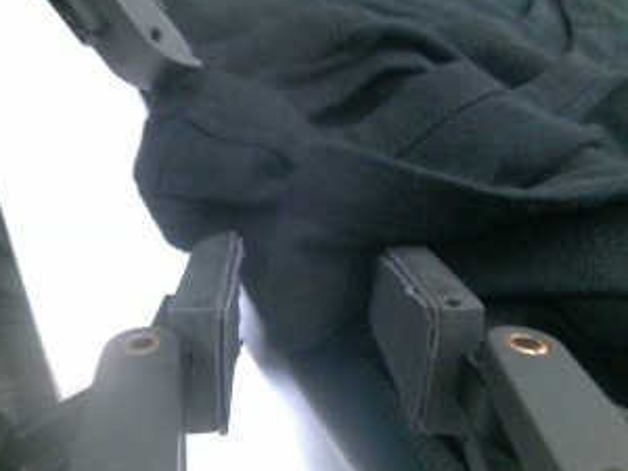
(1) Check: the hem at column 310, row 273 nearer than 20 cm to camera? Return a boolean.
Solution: true
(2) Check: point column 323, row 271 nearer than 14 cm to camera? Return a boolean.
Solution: true
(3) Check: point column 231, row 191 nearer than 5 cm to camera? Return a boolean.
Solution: false
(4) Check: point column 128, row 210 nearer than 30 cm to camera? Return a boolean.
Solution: true
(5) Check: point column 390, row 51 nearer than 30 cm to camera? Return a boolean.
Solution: true
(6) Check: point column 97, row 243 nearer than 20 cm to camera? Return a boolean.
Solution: true
